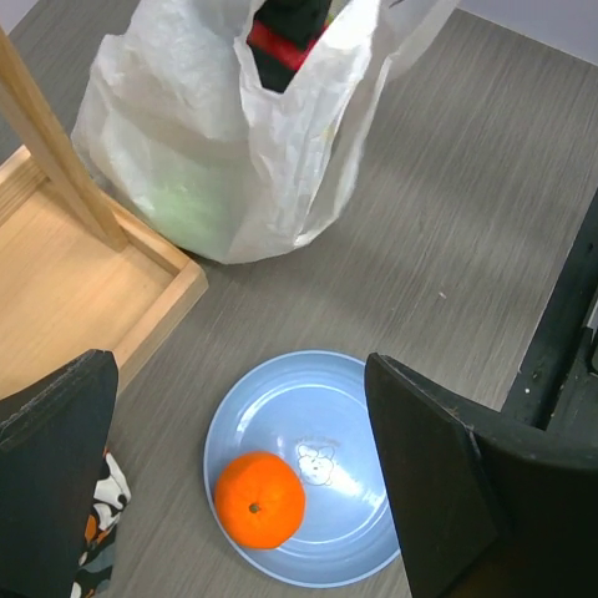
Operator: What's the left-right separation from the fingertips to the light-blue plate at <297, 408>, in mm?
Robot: 49 millimeters right
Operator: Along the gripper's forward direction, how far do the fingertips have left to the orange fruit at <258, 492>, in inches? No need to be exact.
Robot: 2 inches
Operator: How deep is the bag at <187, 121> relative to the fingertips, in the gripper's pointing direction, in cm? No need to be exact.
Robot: 24 centimeters
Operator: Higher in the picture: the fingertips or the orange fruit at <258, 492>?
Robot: the fingertips
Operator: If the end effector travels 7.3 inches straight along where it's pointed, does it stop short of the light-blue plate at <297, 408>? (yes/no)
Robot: no
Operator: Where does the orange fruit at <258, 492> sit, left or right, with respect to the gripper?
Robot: right
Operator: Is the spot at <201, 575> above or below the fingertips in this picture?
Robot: below
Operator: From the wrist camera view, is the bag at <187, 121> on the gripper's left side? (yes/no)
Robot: yes
